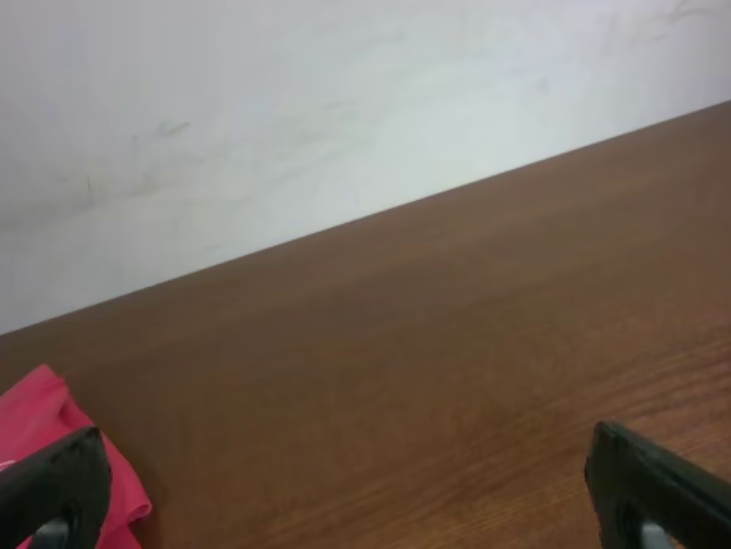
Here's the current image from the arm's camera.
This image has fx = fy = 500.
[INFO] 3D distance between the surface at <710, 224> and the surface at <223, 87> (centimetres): 50.3
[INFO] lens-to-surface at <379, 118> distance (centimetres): 59.8
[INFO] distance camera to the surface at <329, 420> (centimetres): 34.6
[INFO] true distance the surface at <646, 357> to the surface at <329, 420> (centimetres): 21.8
